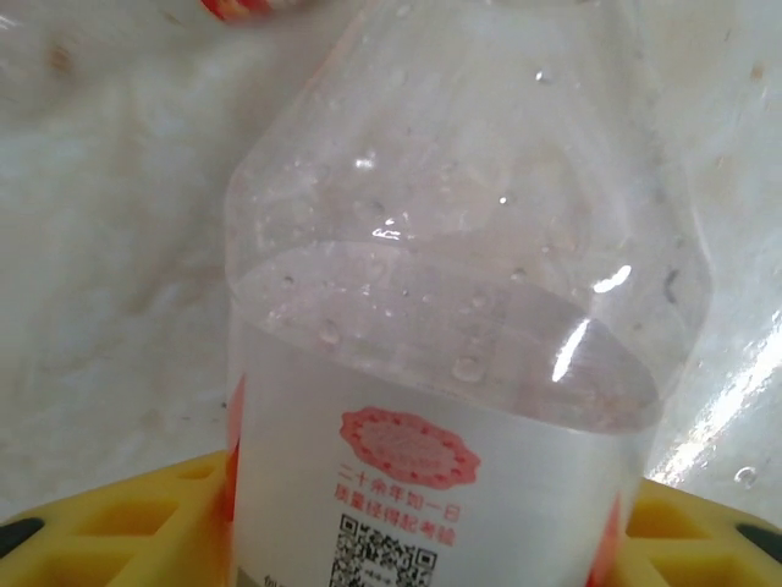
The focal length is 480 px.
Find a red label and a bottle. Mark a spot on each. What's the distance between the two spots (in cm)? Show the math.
Red label: pixel (397, 443), depth ≈ 5.1 cm
Bottle: pixel (501, 422), depth ≈ 4.9 cm
Offset in the image plane ≈ 1.1 cm
Depth offset = 5.1 - 4.9 = 0.2 cm
Straight-line distance = √(offset in the image plane² + depth offset²) = √(1.1² + 0.2²) = 1.1 cm
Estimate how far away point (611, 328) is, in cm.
16.0
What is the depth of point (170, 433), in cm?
20.2
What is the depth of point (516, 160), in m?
0.17
